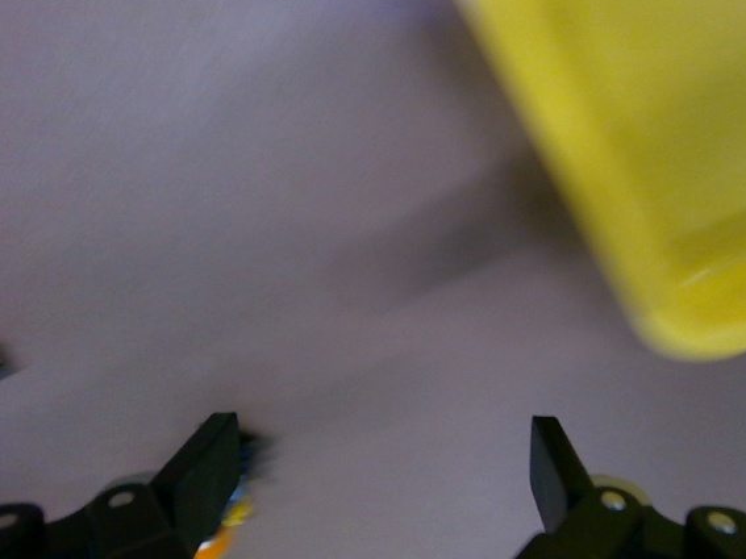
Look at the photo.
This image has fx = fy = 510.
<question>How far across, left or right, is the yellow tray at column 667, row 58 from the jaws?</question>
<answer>10.6 cm to the right.</answer>
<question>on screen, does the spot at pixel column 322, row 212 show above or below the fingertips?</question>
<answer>Above.</answer>
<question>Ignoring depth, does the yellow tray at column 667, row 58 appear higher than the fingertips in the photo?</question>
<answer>Yes.</answer>
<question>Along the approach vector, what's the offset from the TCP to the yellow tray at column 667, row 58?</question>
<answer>4.7 cm.</answer>
